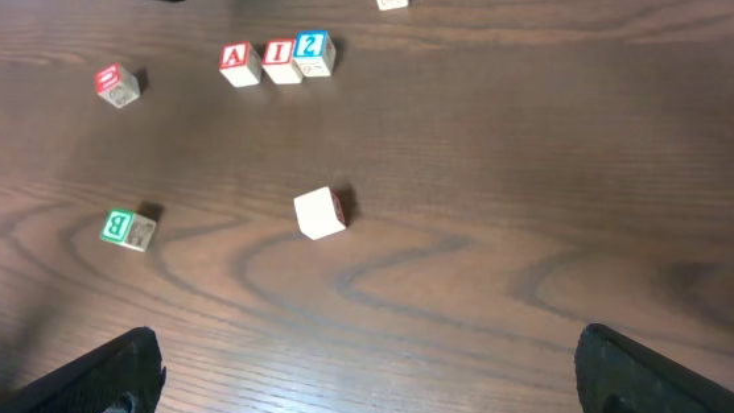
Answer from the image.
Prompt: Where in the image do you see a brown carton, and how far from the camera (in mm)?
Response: no brown carton in view

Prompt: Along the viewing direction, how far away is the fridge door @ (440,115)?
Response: not in this picture

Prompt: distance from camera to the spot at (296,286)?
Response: 355 millimetres

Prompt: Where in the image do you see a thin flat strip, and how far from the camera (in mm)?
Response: not in the image

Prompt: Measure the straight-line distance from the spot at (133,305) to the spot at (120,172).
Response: 146 millimetres

